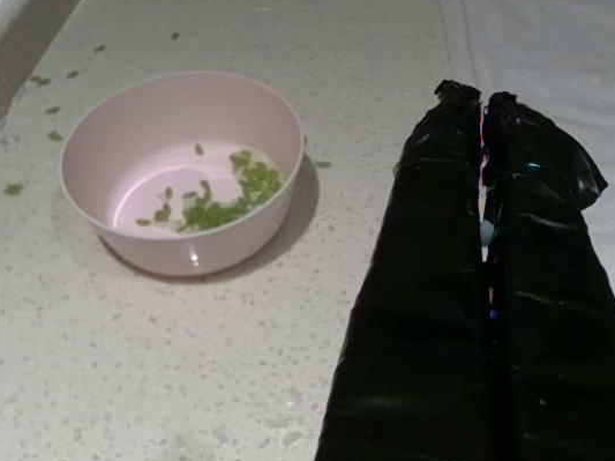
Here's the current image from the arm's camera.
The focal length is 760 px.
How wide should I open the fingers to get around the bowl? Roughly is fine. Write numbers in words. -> one hundred nineteen millimetres
